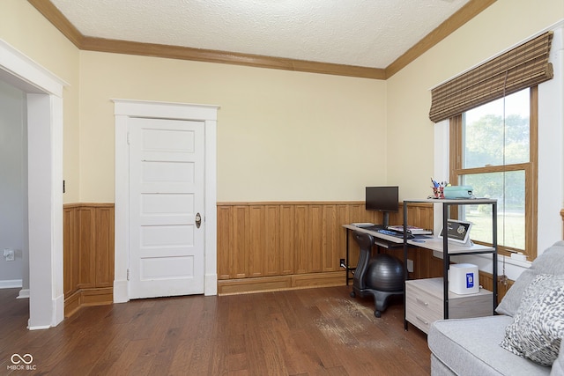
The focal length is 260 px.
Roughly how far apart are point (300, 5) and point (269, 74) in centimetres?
103

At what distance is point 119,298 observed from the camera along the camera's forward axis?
289 cm

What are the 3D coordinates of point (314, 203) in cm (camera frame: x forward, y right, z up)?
(338, 41, -20)

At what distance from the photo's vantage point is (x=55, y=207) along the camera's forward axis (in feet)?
7.95

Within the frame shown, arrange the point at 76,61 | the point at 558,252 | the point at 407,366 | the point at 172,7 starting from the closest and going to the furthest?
the point at 558,252
the point at 407,366
the point at 172,7
the point at 76,61

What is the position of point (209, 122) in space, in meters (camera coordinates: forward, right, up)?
(3.12, -0.86, 0.77)

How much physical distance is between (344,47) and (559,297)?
9.31ft

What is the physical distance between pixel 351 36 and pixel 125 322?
361cm

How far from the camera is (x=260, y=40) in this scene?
9.38ft

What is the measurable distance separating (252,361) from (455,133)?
272 centimetres

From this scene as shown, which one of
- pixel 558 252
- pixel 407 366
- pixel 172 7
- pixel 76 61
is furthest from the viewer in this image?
pixel 76 61

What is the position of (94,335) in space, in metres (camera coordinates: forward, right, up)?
(2.25, -1.59, -1.25)

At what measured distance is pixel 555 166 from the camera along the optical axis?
1.74 meters

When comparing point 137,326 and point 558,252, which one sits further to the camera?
point 137,326

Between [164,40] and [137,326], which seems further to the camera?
[164,40]

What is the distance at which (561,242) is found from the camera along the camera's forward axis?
158 cm

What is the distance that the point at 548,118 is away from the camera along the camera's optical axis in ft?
5.82

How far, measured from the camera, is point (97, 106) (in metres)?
2.88

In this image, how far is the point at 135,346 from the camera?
2.08m

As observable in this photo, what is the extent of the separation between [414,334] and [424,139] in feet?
6.45

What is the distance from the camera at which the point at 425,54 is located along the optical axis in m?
2.88

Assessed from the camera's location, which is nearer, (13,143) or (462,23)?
(462,23)

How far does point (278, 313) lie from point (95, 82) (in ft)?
10.3
